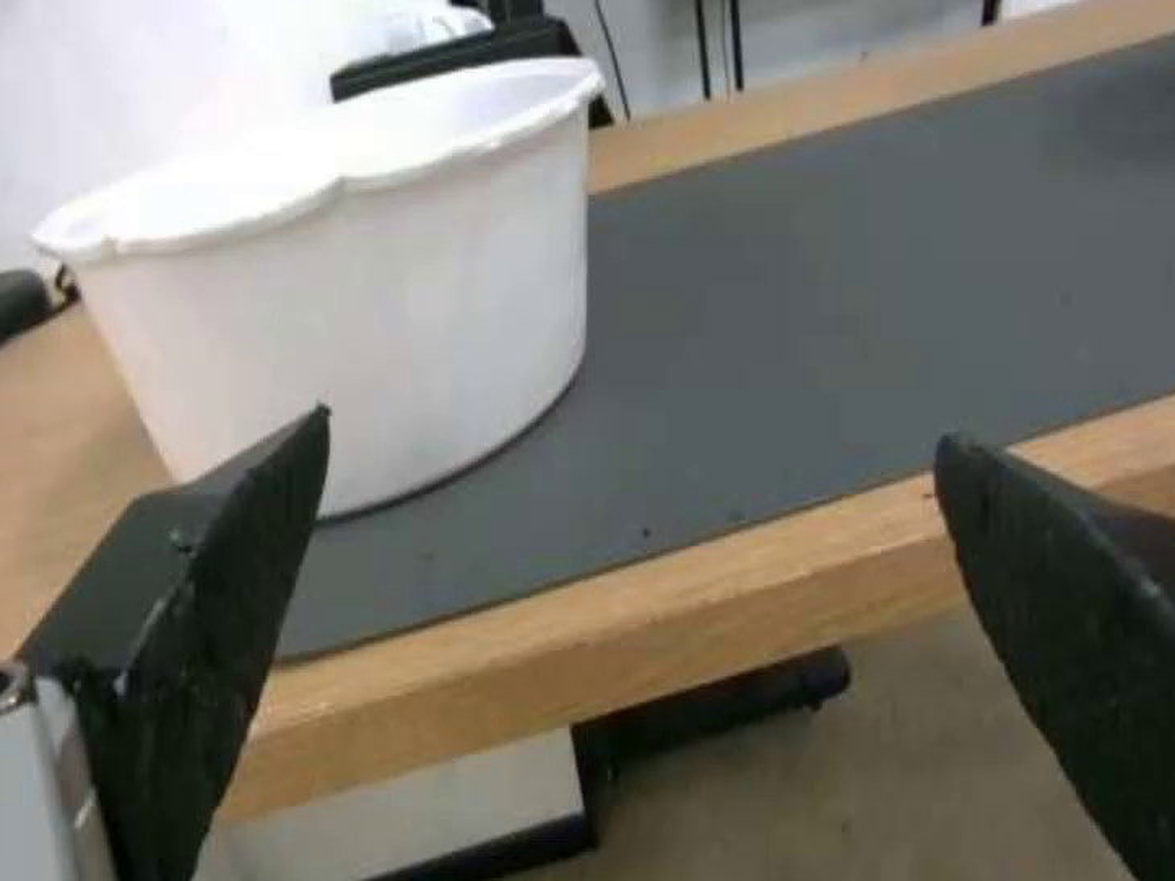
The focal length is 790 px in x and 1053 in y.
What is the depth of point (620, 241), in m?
0.487
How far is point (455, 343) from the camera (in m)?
0.282
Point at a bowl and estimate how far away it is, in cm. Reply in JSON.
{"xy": [342, 277], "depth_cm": 25.5}
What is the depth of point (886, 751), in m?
1.206
